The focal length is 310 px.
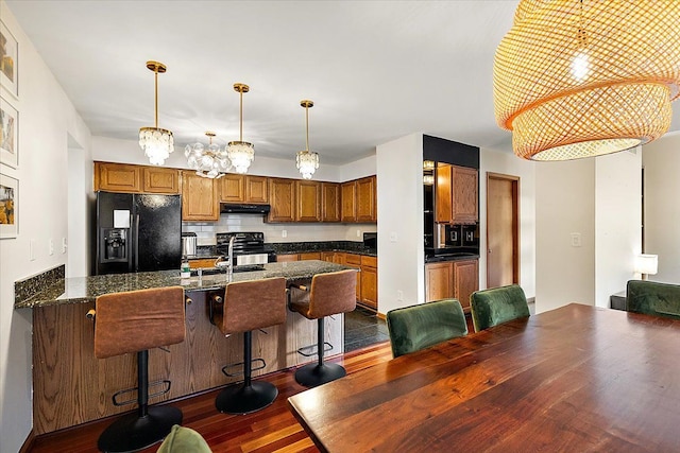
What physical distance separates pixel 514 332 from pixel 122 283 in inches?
93.9

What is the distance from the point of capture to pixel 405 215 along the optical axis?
3906 millimetres

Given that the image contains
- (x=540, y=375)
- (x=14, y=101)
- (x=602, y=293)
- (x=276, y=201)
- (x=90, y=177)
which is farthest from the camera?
(x=276, y=201)

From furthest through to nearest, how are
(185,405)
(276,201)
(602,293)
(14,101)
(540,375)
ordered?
(276,201) > (602,293) > (185,405) > (14,101) > (540,375)

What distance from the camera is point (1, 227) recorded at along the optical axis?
1.48 m

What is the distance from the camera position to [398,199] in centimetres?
402

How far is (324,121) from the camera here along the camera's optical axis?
3.33 m

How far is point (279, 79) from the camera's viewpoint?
7.80 feet

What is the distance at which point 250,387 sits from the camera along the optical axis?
229 cm

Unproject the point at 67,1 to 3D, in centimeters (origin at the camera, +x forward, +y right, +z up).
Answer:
(155, -136, 112)

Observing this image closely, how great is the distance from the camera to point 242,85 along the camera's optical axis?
2467 millimetres

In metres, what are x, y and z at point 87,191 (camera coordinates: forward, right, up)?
(3.48, -2.81, 0.39)

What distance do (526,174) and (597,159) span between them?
2.17m

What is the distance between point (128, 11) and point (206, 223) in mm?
3363

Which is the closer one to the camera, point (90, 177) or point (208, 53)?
point (208, 53)

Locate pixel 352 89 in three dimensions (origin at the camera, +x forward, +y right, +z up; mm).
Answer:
(2570, 101, 1130)

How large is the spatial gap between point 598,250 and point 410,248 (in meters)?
1.84

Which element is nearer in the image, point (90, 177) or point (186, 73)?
point (186, 73)

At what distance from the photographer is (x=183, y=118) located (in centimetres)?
318

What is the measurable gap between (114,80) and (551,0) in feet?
9.11

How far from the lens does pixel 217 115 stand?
10.2 ft

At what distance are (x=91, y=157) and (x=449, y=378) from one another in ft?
14.7
